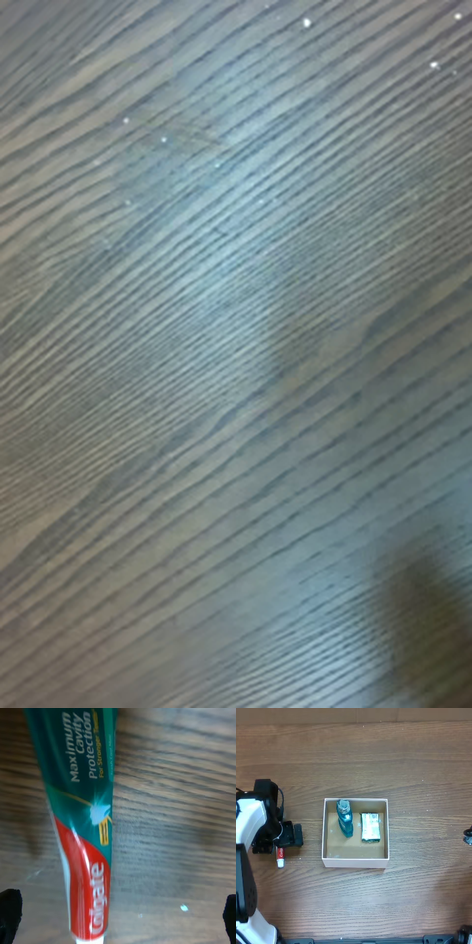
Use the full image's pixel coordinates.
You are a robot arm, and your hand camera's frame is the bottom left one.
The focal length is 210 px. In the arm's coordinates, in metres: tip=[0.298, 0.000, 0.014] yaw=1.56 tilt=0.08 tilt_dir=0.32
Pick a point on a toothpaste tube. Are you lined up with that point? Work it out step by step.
Toothpaste tube: pixel (83, 826)
Going straight down, the gripper lands at: (119, 870)
Error right in the picture ≈ -0.012 m
Error up in the picture ≈ 0.039 m
Picture right, in the arm's axes = (cos(yaw), sin(yaw)) = (cos(1.56), sin(1.56)) = (0.011, 1.000)
Picture up, in the arm's axes = (-sin(yaw), cos(yaw)) = (-1.000, 0.011)
Move = error right * picture right + error up * picture up = -0.012 * (0.011, 1.000) + 0.039 * (-1.000, 0.011) = (-0.039, -0.012) m
Goal = tip + move = (0.298, 0.000) + (-0.039, -0.012) = (0.259, -0.012) m
Length of the move = sqrt((-0.039)^2 + (-0.012)^2) = 0.041 m
Lined up (within 0.02 m)? 0.041 >= 0.02, so no
